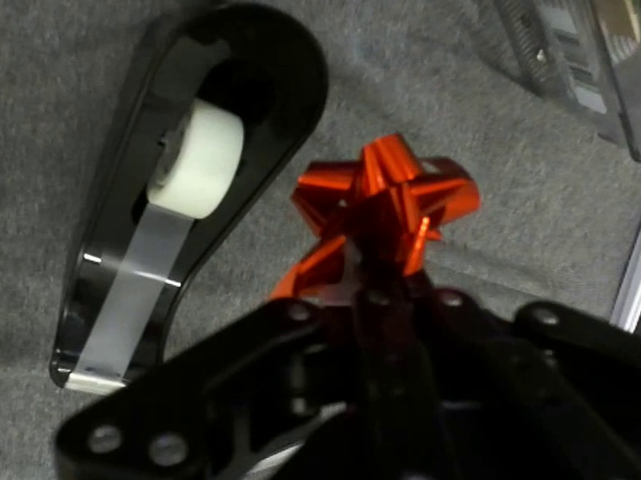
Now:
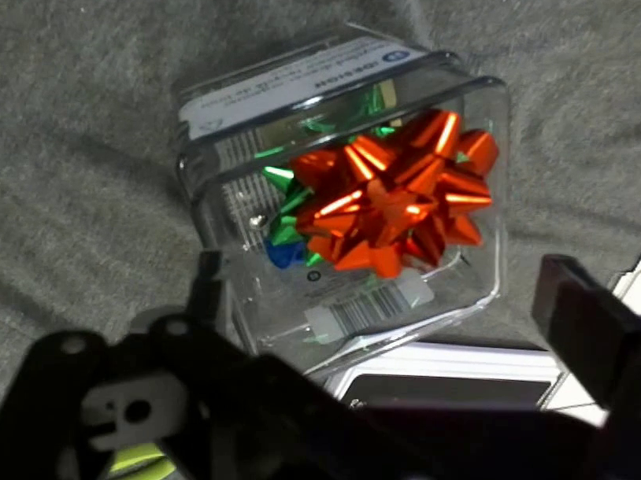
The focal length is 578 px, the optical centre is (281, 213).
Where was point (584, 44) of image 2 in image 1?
out of view
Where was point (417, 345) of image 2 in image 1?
out of view
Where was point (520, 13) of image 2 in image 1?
out of view
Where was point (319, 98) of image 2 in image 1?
out of view
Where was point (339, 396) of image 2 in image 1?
out of view
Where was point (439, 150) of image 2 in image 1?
out of view
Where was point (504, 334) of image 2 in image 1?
out of view
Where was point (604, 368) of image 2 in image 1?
on the gripper
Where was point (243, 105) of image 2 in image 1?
out of view
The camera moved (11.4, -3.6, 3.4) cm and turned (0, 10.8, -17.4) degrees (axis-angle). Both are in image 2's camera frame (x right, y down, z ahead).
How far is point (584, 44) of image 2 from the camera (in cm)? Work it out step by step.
Match in image 1: out of view, so can't triangulate
Depth: about 29.9 cm
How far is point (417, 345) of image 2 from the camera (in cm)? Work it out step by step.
Match in image 1: out of view, so can't triangulate
Depth: about 38.5 cm
